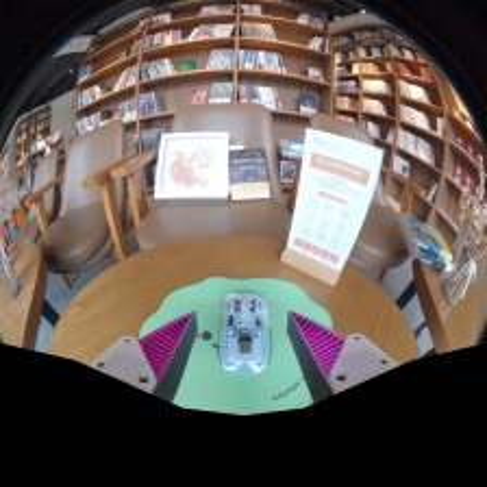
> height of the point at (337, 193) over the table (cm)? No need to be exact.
Approx. 14 cm
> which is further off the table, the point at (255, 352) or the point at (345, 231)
The point at (345, 231)
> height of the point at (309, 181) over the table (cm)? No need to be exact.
Approx. 14 cm
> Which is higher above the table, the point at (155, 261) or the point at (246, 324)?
The point at (246, 324)
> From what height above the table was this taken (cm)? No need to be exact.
Approx. 23 cm
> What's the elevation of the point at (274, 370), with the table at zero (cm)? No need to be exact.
Approx. 0 cm
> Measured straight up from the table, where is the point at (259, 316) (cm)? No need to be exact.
Approx. 2 cm
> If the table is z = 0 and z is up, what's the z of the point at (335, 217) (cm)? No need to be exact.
Approx. 11 cm
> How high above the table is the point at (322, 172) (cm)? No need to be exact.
Approx. 16 cm
